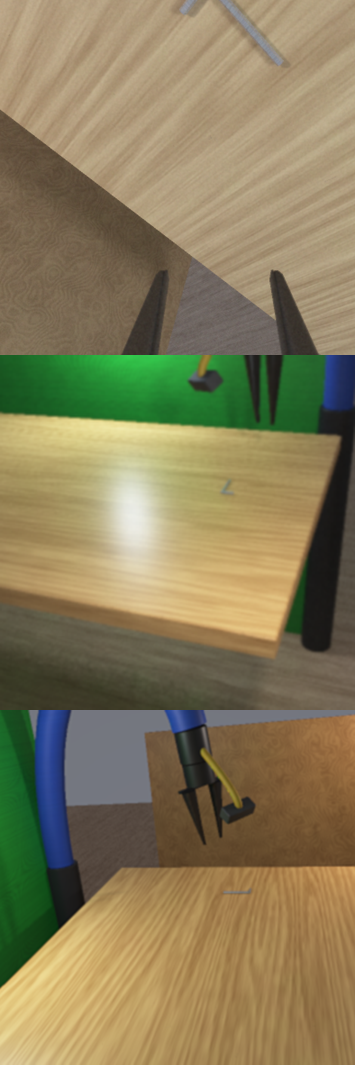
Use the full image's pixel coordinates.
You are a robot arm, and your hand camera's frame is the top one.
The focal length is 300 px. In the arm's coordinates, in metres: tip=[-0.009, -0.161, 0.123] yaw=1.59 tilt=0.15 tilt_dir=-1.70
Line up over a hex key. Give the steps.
Hex key: at (232, 11)
Spot straight below the gripper: (239, 150)
Gap right in the image: about -0.006 m
Gap up in the image: about 0.082 m
Image right, in the arm's axes = (cos(yaw), sin(yaw)) = (cos(1.59), sin(1.59)) = (-0.019, 1.000)
Image up, in the arm's axes = (-sin(yaw), cos(yaw)) = (-1.000, -0.019)
Move = gap right * image right + gap up * image up = -0.006 * (-0.019, 1.000) + 0.082 * (-1.000, -0.019) = (-0.082, -0.008) m
New position = tip + move = (-0.009, -0.161) + (-0.082, -0.008) = (-0.091, -0.169) m
Distance to move = sqrt((-0.082)^2 + (-0.008)^2) = 0.082 m
Lined up to begin with (within 0.02 m)? 0.082 >= 0.02, so no
